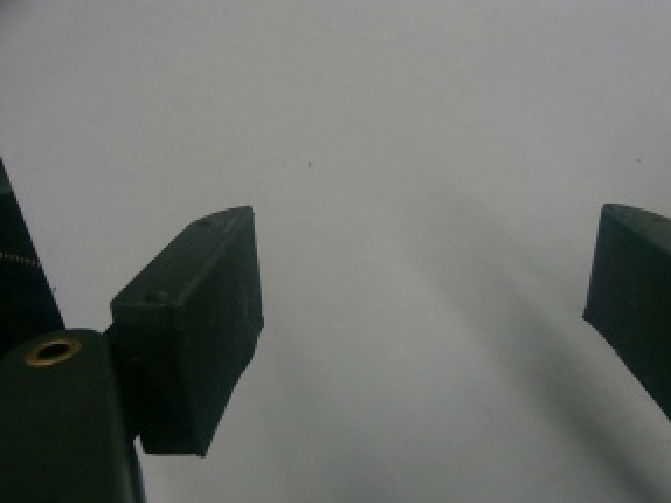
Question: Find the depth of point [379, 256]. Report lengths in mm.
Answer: 165 mm

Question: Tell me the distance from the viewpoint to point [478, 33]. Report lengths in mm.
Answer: 186 mm

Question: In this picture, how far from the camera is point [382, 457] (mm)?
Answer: 140 mm

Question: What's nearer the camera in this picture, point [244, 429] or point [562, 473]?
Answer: point [562, 473]

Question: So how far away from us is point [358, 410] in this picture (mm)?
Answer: 148 mm

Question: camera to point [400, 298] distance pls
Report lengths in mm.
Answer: 156 mm

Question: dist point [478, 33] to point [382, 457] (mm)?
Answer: 152 mm

